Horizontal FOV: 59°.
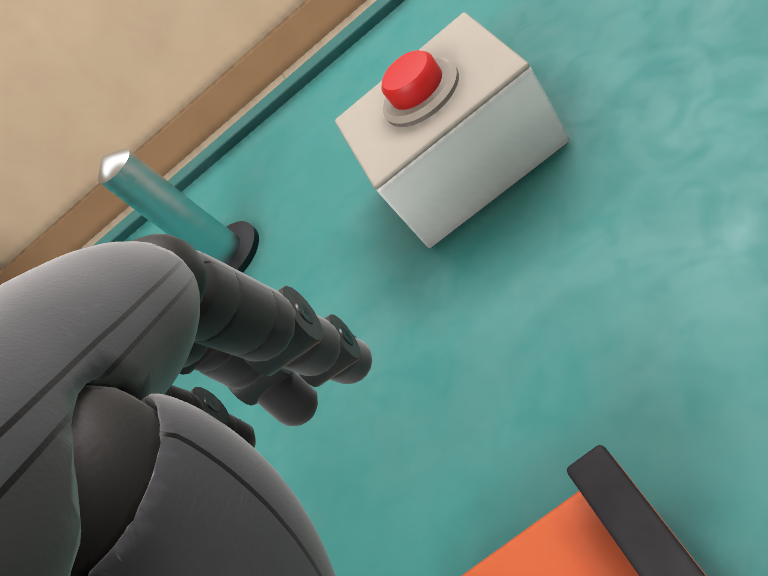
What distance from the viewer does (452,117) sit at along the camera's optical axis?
0.384 metres

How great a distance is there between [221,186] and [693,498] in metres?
0.494

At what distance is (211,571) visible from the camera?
0.266 feet

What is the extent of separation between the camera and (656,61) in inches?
16.21

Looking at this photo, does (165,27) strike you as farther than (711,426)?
Yes

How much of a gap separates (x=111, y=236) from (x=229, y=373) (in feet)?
1.819

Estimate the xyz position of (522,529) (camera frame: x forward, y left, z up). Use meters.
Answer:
(0.305, -0.062, -0.109)

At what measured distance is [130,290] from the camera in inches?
4.09

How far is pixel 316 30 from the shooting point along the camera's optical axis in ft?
8.305

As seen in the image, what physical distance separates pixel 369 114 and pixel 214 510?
0.378m

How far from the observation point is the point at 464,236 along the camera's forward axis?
0.424 metres

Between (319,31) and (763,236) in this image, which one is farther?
(319,31)

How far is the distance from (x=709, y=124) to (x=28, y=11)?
95.96 inches

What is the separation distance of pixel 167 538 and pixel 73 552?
0.035ft

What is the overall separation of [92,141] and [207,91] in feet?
1.556

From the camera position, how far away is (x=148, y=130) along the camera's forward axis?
2.598 meters

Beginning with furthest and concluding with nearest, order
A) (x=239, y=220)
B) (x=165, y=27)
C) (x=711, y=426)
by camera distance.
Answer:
1. (x=165, y=27)
2. (x=239, y=220)
3. (x=711, y=426)

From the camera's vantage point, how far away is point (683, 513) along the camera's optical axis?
0.272 meters

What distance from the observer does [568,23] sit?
18.84 inches

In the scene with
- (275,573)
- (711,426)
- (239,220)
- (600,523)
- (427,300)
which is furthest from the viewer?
(239,220)

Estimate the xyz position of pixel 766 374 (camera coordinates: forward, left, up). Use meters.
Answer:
(0.283, -0.159, -0.036)

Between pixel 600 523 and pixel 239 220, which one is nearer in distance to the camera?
pixel 600 523

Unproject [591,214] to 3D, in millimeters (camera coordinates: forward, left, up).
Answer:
(378, -116, 41)
